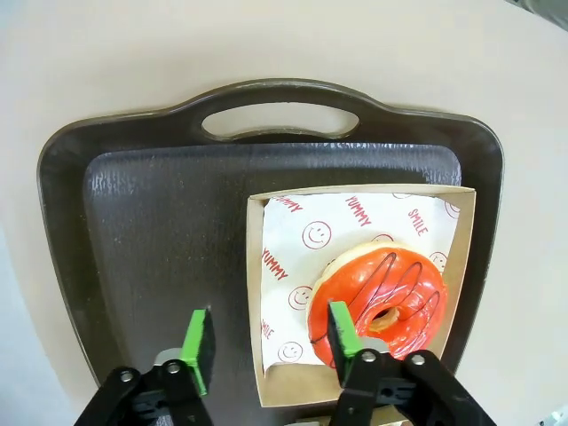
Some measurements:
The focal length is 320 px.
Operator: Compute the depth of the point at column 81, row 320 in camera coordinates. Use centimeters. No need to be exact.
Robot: Approximately 18 centimeters.
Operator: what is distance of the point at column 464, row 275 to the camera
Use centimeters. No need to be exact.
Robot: Approximately 21 centimeters.
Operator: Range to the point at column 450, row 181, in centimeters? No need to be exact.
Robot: Approximately 20 centimeters.
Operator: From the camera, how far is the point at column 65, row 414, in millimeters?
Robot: Approximately 236 millimeters.
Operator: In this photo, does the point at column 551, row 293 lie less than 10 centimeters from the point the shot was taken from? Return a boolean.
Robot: False
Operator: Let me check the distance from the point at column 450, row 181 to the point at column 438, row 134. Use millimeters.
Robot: Approximately 36 millimeters.
